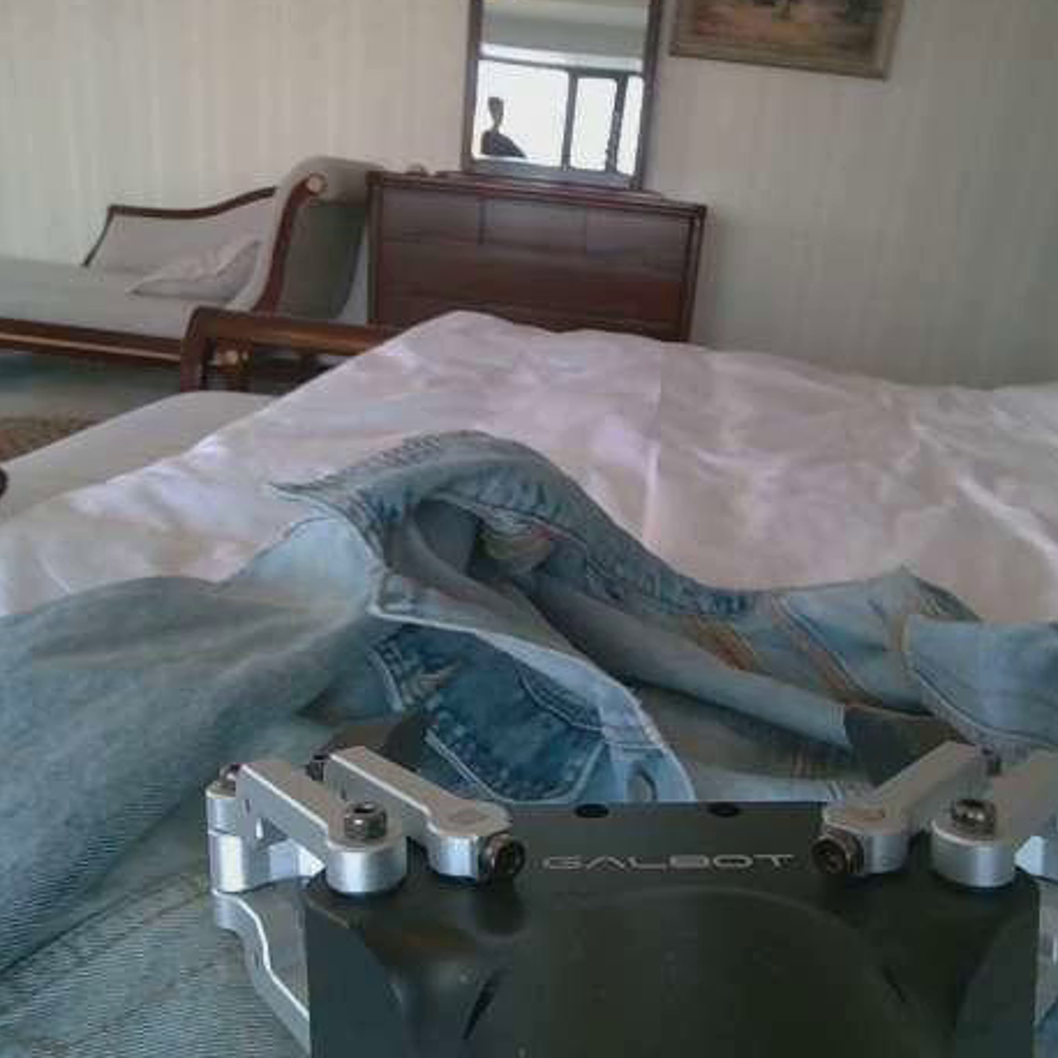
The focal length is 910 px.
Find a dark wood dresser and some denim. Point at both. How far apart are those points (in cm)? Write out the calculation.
Dark wood dresser: at (544, 255), depth ≈ 313.5 cm
Denim: at (35, 756), depth ≈ 25.0 cm
Difference in the image plane ≈ 96.4 cm
Depth difference = 313.5 - 25.0 = 288.5 cm
Total distance = √(difference in the image plane² + depth difference²) = √(96.4² + 288.5²) = 304.2 cm
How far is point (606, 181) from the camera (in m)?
3.47
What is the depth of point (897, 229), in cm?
349.5
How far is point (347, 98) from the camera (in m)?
3.45
